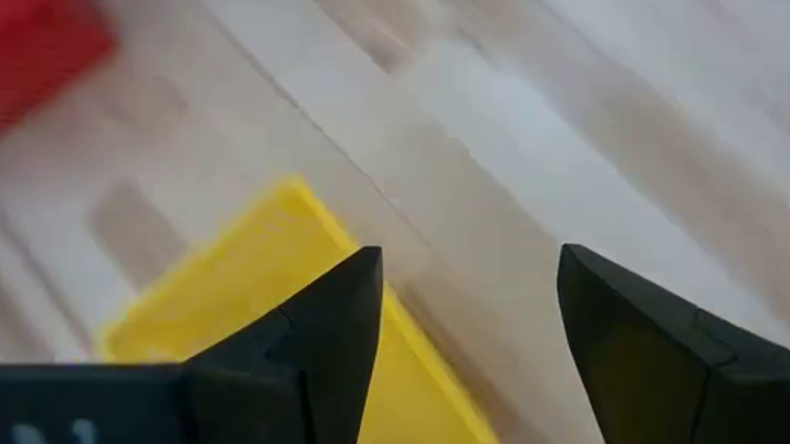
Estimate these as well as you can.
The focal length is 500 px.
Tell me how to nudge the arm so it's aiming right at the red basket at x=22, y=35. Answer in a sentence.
The end effector points straight at the red basket at x=22, y=35 after shifting 7.6 in left and 1.5 in up.
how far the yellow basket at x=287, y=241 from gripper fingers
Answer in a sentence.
From the fingertips, the distance to the yellow basket at x=287, y=241 comes to 5.7 in.
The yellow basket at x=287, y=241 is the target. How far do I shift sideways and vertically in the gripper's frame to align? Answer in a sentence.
To line the gripper up with the yellow basket at x=287, y=241 in its own frame, it should move 2.9 in left and 2.0 in down.
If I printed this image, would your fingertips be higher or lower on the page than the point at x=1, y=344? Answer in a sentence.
In the image, the fingertips appear higher than the point at x=1, y=344.
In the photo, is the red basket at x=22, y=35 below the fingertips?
No.
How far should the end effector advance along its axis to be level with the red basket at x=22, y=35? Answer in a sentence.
The along-axis distance from the fingertips to the red basket at x=22, y=35 works out to 5.4 in.
